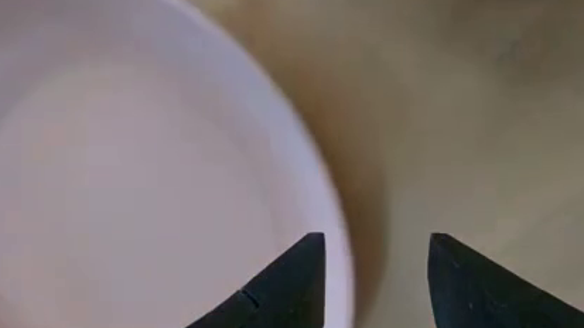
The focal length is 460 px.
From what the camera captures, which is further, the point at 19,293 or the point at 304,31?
the point at 19,293

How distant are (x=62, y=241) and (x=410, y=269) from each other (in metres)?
0.149

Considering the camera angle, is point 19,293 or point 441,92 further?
point 19,293

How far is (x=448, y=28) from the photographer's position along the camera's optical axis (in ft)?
0.427

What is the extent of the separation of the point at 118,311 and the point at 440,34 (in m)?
0.175

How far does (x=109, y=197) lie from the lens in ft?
0.627

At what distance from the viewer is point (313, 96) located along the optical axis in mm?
150

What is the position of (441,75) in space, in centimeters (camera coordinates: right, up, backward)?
(4.5, 2.7, -13.4)

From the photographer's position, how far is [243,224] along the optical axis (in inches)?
6.79

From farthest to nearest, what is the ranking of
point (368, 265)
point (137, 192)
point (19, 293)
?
point (19, 293) → point (137, 192) → point (368, 265)

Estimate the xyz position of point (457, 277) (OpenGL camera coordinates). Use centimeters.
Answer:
(3.1, -2.1, -8.3)

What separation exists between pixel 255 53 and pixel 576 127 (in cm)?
10.2

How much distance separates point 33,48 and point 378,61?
0.433ft

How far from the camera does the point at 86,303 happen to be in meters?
0.212

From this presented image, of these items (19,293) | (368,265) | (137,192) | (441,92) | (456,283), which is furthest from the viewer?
(19,293)

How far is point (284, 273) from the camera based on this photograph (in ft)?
0.266

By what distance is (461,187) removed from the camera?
5.54 inches

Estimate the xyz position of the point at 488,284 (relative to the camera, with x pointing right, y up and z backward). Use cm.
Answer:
(3.4, -2.1, -7.4)

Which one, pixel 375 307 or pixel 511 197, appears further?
pixel 375 307

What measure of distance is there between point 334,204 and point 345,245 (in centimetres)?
1.3

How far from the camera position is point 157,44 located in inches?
6.47

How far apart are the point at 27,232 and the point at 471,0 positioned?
20.3 cm

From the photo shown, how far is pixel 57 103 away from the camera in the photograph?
18.8 centimetres
